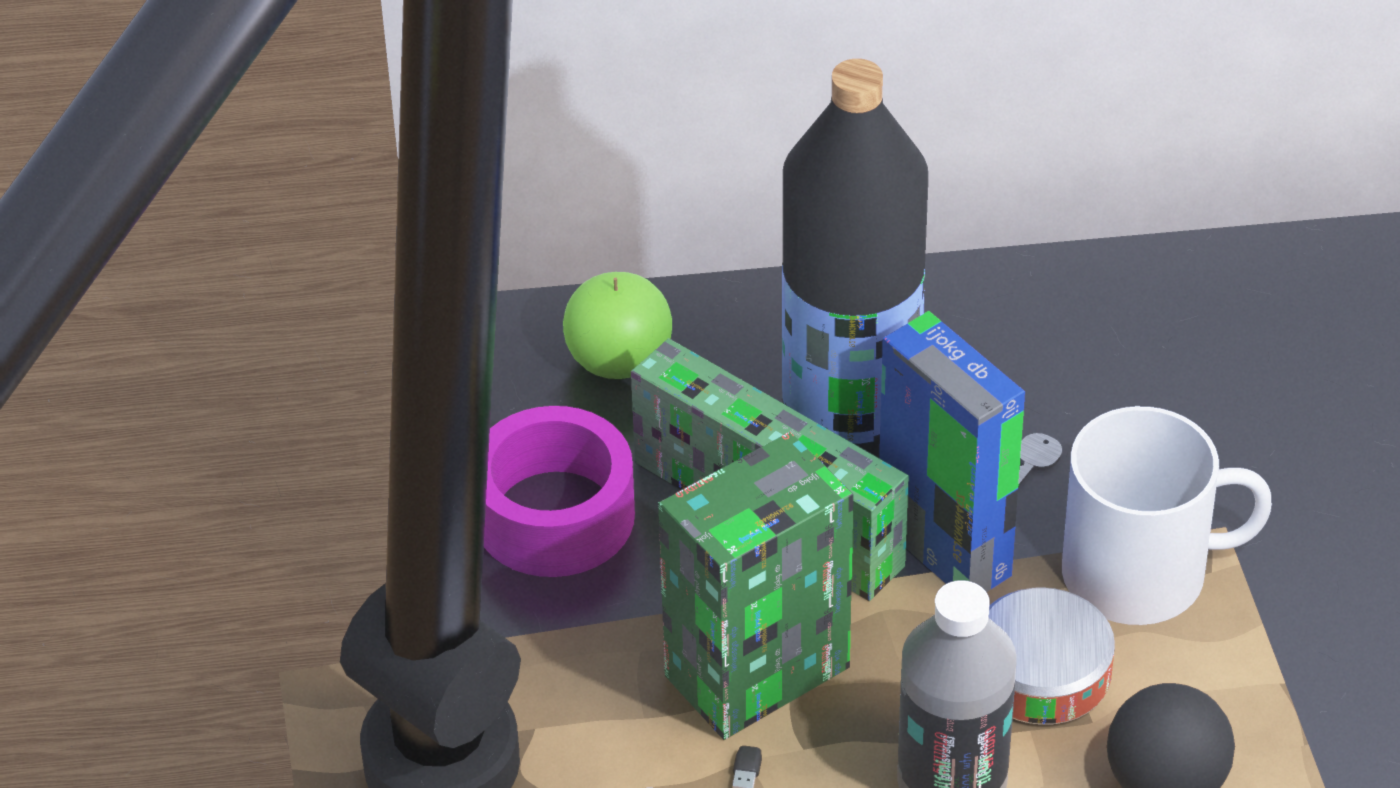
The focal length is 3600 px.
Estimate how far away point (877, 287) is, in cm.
217.3
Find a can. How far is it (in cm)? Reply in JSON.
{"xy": [1055, 653], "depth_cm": 215.8}
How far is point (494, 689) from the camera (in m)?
2.073
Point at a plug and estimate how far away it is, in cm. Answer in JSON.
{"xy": [746, 766], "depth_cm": 213.8}
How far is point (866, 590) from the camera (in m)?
2.227
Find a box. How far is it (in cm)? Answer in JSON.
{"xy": [952, 450], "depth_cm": 215.2}
